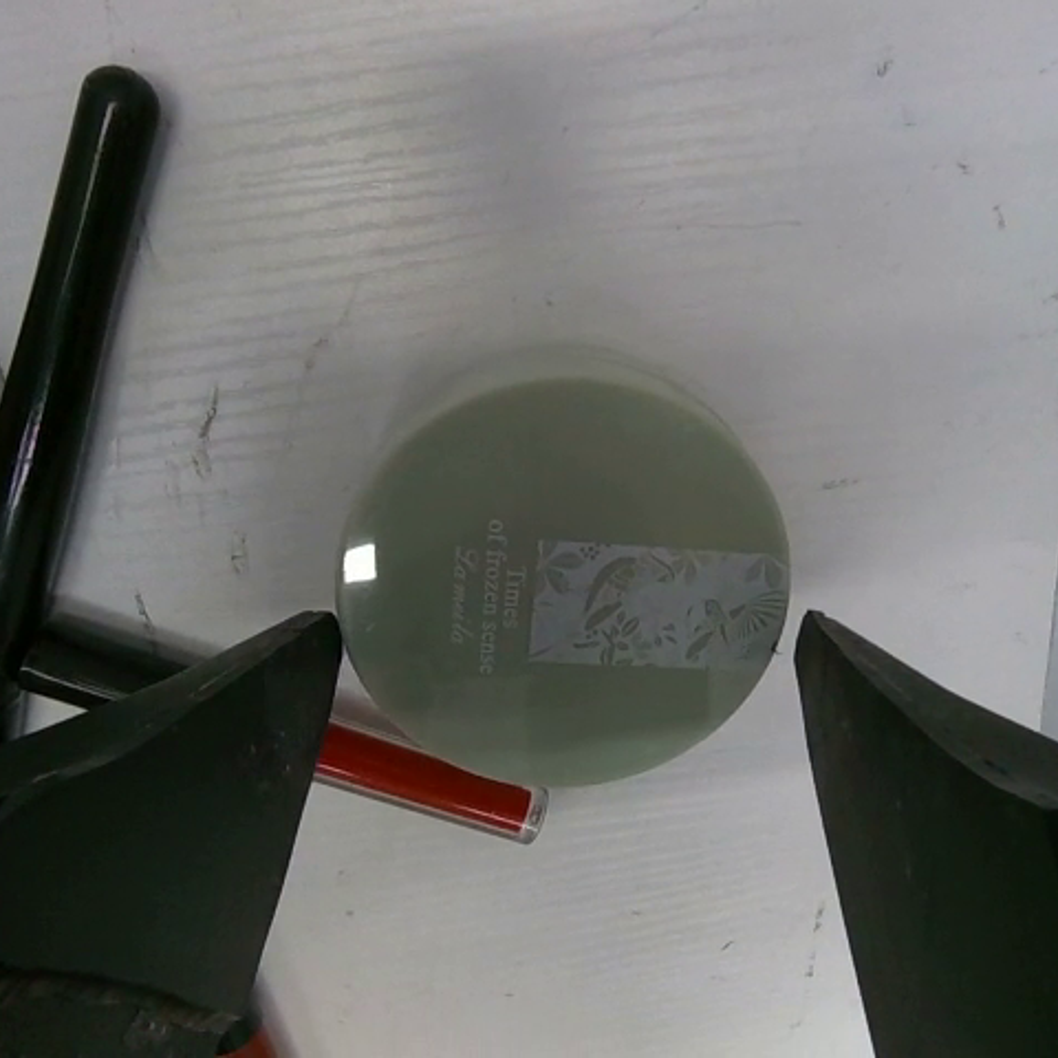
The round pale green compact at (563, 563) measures 2.8 inches across.
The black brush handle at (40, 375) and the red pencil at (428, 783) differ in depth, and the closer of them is the black brush handle.
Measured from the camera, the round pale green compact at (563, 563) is 5.3 inches away.
